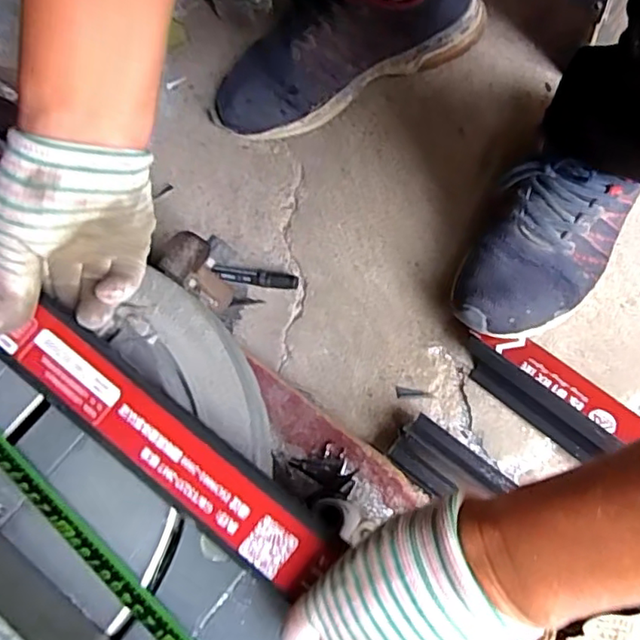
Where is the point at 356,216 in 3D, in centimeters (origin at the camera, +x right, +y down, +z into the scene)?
(3.9, -9.9, 58.4)

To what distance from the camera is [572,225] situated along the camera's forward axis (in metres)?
0.465

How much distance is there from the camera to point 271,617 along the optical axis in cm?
36.4

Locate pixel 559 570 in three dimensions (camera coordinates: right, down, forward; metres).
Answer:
(0.106, 0.112, 0.243)

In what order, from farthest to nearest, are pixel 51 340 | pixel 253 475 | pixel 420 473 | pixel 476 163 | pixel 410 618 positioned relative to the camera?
pixel 476 163 → pixel 420 473 → pixel 51 340 → pixel 253 475 → pixel 410 618

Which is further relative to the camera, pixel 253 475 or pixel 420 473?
pixel 420 473

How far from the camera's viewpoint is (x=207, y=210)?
618mm

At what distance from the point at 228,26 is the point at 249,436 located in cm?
47.2

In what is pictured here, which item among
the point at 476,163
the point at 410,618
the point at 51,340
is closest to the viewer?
the point at 410,618

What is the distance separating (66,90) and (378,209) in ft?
0.965

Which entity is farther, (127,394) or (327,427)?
(327,427)

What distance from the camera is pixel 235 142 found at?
642 mm

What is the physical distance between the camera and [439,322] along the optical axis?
0.524 meters

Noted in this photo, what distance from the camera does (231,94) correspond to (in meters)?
0.631

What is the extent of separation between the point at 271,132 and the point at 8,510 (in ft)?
1.320

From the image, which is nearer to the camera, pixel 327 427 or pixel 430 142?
pixel 327 427

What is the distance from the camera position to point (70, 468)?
1.404 ft

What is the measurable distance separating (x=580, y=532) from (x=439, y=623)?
86mm

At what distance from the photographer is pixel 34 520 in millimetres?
418

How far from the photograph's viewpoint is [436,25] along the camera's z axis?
592 millimetres

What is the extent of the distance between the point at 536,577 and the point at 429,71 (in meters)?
0.534

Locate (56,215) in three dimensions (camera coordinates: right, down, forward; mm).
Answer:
(-147, -59, 383)

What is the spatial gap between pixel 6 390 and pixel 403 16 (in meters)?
0.461
